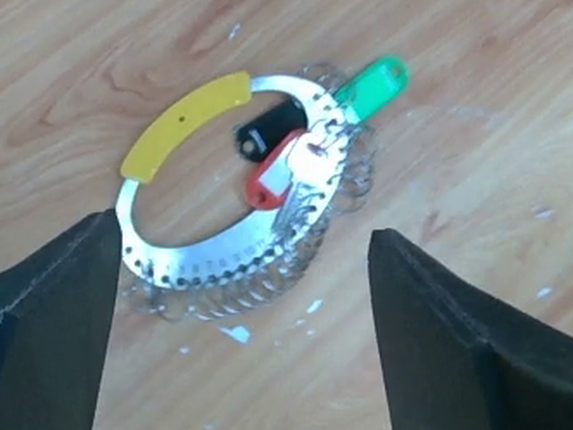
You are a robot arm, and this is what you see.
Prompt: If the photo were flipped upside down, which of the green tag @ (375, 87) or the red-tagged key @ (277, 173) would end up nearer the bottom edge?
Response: the green tag

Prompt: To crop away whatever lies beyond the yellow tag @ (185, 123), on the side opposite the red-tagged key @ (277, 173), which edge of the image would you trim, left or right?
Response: left

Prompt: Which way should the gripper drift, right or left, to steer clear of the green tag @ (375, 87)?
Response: left

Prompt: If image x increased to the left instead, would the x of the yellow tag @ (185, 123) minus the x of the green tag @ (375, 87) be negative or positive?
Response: positive

